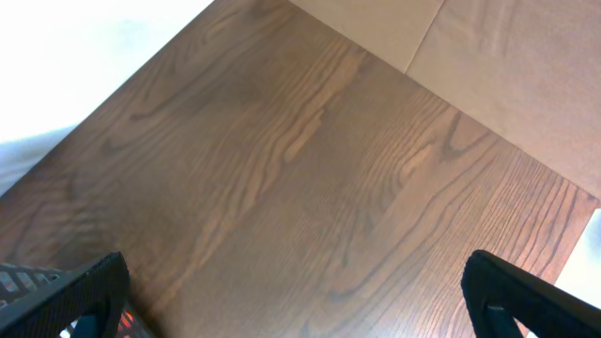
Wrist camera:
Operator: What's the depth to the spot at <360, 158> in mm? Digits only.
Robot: 538
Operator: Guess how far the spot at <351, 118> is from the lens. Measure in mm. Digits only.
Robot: 560
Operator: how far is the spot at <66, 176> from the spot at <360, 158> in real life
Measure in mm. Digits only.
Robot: 524
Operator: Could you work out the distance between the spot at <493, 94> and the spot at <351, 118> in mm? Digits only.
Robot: 230
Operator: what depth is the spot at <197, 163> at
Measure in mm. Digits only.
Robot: 541
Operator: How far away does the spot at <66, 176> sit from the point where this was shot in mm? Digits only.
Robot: 539
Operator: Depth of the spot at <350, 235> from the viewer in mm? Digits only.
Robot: 502
